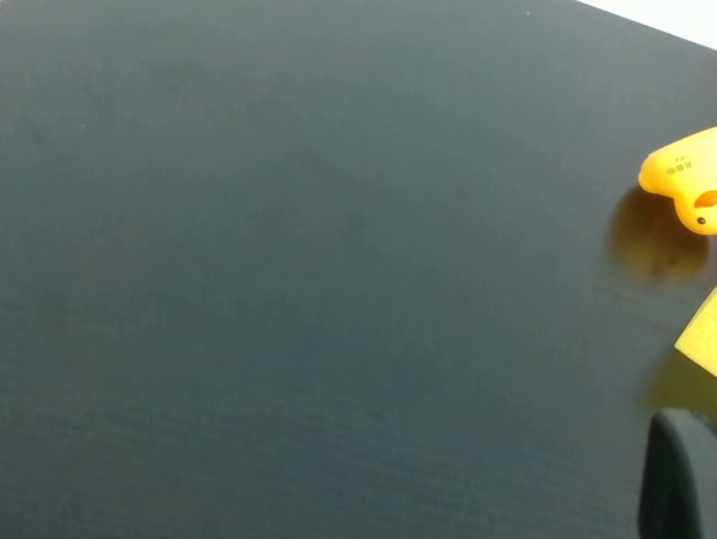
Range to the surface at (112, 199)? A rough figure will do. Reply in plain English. Roughly 305 mm from the viewpoint.
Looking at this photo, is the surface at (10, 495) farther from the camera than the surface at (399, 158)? no
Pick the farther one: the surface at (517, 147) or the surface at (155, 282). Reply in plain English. The more distant is the surface at (517, 147).
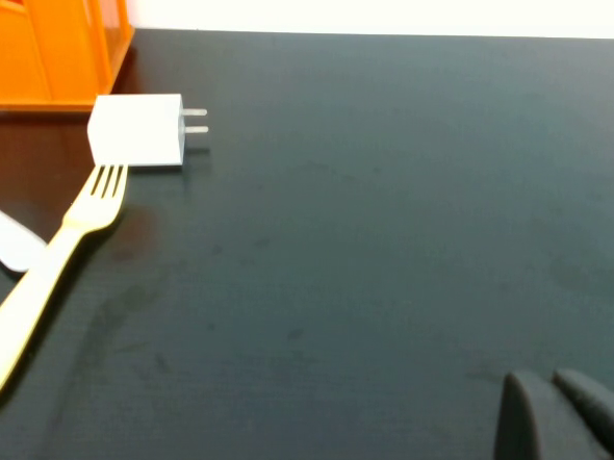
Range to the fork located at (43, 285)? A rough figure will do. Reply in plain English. Roughly 309 mm from the viewpoint.
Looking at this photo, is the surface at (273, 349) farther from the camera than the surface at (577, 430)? yes
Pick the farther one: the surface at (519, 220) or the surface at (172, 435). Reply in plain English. The more distant is the surface at (519, 220).
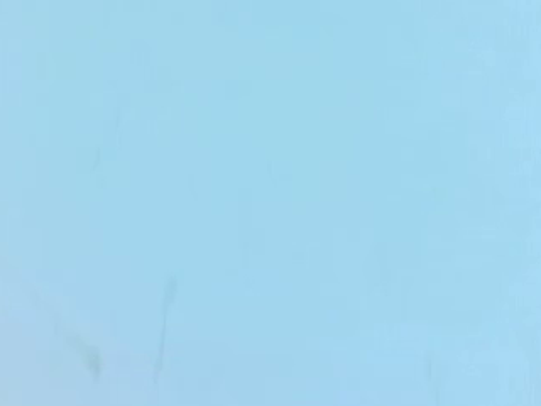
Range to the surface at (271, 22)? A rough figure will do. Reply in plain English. Roughly 542 mm from the viewpoint.
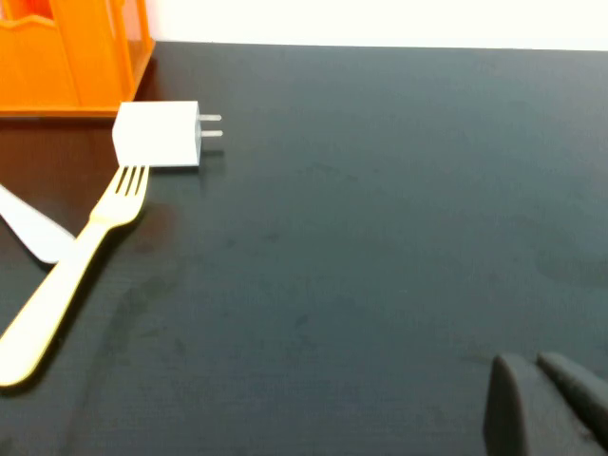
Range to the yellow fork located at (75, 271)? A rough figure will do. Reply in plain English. Roughly 314 mm from the viewpoint.
